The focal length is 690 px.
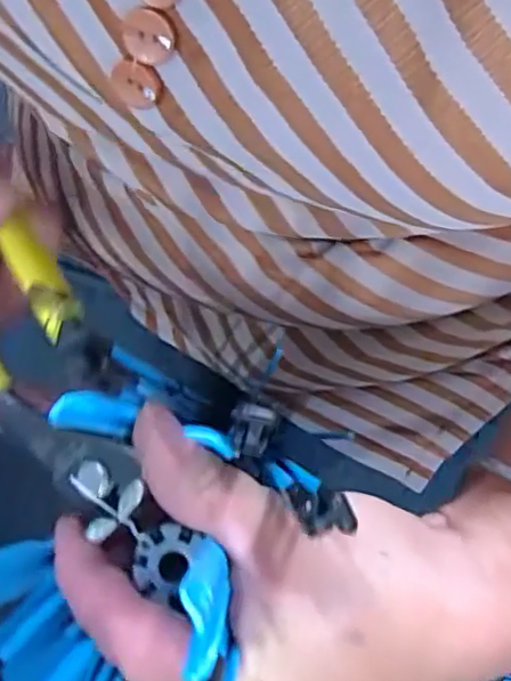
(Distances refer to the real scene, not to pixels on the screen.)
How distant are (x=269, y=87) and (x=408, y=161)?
0.113 feet

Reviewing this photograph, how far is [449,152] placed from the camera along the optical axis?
0.478ft

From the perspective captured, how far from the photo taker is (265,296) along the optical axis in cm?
25.4

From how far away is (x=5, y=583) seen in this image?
18.0cm

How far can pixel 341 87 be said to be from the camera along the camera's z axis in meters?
0.14

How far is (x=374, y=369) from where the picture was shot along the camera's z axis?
0.33m

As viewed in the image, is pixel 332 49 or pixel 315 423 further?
pixel 315 423

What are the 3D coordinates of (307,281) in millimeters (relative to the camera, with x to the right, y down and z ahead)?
(18, -22, 247)

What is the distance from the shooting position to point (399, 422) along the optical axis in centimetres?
34.1

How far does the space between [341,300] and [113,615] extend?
0.13m

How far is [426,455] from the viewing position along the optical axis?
33.6 cm

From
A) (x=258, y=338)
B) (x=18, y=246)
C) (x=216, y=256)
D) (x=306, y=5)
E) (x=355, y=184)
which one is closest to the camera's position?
(x=306, y=5)

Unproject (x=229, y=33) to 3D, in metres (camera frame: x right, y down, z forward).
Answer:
(-0.006, -0.066, 0.143)

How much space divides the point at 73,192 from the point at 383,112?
155 millimetres

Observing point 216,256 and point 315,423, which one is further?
point 315,423

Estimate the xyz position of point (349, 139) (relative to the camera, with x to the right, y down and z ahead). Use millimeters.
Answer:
(21, -45, 151)

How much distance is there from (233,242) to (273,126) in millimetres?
88

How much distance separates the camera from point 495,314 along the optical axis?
11.89 inches

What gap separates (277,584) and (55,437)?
7.5 cm

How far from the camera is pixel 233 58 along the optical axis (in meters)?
0.15

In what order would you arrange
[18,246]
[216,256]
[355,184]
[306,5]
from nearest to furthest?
1. [306,5]
2. [355,184]
3. [18,246]
4. [216,256]

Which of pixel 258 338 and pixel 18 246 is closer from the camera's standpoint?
pixel 18 246

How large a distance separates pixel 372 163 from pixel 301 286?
0.10 metres
